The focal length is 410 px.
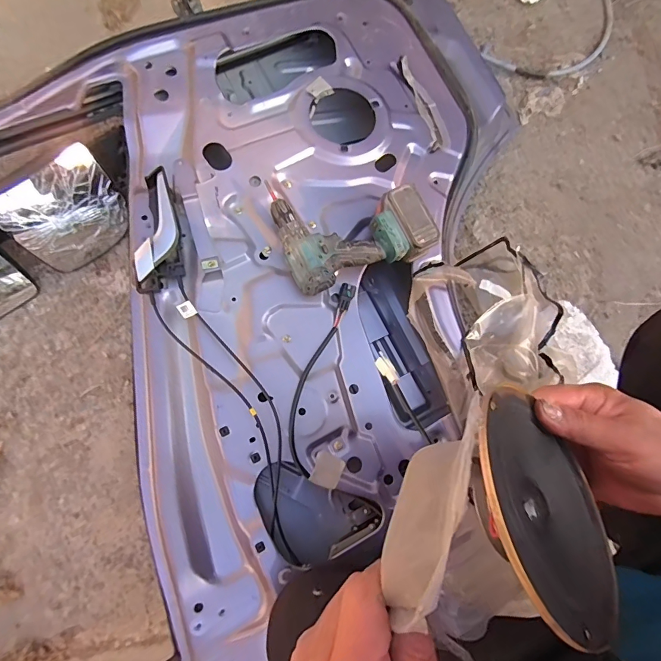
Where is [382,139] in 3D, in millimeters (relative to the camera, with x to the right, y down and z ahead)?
(100, -363, 794)

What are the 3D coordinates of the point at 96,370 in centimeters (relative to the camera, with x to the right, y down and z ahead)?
(-46.0, 8.0, 82.7)

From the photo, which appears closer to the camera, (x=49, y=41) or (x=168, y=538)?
(x=168, y=538)

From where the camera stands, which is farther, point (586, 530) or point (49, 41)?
point (49, 41)

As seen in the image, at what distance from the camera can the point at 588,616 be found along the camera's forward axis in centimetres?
22.4

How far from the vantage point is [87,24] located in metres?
1.045

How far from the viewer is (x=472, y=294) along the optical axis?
2.715 feet

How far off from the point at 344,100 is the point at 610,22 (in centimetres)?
76.4

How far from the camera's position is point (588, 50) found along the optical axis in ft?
3.231

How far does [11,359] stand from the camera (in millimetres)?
835

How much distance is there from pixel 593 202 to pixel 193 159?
0.834m

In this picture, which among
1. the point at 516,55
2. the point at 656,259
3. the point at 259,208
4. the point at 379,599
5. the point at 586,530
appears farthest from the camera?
the point at 516,55

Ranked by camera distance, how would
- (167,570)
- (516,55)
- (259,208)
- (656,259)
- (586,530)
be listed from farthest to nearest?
(516,55) → (656,259) → (259,208) → (167,570) → (586,530)

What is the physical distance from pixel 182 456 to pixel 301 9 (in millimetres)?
847

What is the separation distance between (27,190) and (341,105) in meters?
0.642

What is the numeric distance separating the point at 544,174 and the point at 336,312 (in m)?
0.606

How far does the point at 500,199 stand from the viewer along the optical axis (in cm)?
90.1

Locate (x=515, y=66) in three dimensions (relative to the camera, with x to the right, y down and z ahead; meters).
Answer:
(0.432, -0.615, 0.966)

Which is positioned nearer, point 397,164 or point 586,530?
point 586,530

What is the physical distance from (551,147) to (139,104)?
2.810 feet

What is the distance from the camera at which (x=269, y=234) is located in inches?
27.86

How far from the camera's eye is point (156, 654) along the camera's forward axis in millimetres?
706

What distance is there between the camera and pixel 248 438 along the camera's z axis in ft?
2.028
